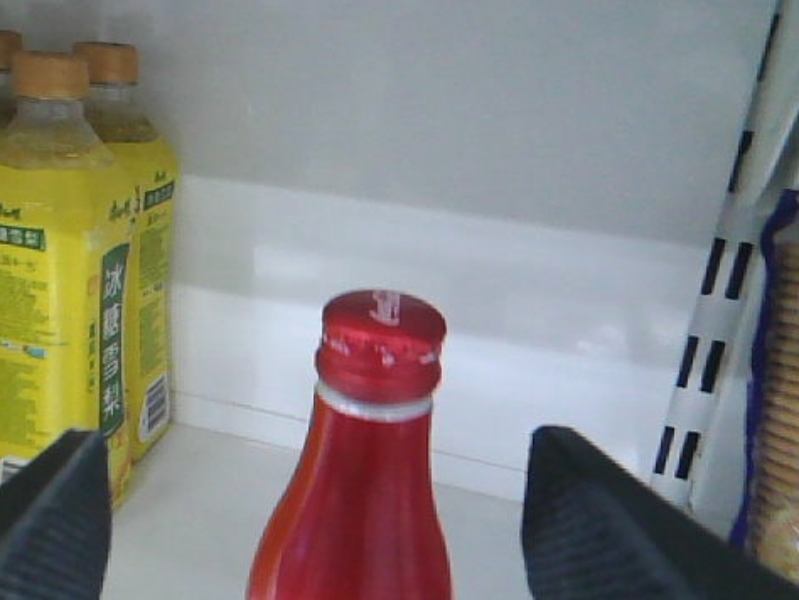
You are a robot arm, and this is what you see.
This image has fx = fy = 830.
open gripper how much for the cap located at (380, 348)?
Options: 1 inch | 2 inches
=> 1 inch
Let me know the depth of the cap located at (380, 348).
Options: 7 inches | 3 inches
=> 7 inches
